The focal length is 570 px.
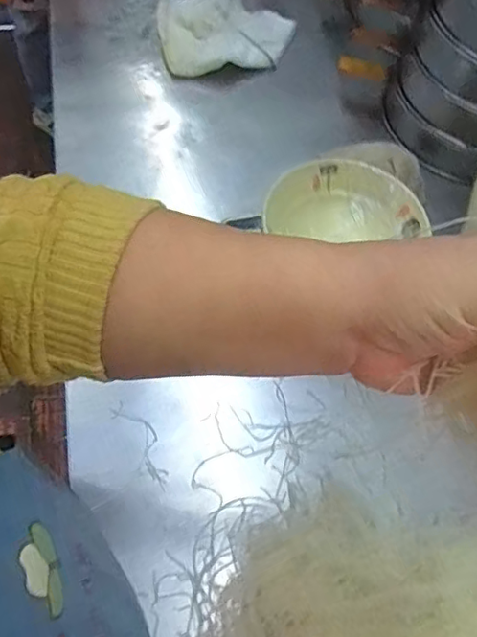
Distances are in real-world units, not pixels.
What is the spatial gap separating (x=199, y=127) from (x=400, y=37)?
0.314 meters

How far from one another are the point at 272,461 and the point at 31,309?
1.273ft

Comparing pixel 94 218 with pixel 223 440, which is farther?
pixel 223 440

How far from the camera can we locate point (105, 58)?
85.5cm

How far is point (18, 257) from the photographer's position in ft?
0.867

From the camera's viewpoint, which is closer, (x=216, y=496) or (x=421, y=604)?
(x=421, y=604)

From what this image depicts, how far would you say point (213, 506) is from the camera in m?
0.575

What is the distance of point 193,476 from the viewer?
0.585m

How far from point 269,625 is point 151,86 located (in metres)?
0.704

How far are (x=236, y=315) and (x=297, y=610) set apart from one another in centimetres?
34.7

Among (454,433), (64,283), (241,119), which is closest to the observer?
(64,283)

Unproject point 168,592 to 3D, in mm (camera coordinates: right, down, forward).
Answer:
(-66, 244, 536)

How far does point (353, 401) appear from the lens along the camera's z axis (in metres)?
0.640

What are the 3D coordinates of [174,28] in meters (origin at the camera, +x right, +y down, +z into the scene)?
(-0.101, -0.456, 0.859)

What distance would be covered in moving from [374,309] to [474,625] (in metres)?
0.388

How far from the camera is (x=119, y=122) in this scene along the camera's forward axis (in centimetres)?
81.7

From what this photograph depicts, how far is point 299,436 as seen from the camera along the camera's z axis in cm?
61.5

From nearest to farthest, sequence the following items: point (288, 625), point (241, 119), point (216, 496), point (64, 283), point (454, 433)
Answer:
point (64, 283)
point (288, 625)
point (216, 496)
point (454, 433)
point (241, 119)

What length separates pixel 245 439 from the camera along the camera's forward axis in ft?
1.994

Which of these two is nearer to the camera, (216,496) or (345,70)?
(216,496)

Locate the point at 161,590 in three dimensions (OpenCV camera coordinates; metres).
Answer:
(-0.072, 0.242, 0.536)

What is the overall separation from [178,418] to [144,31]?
616 mm

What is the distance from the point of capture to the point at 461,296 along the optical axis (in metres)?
0.217
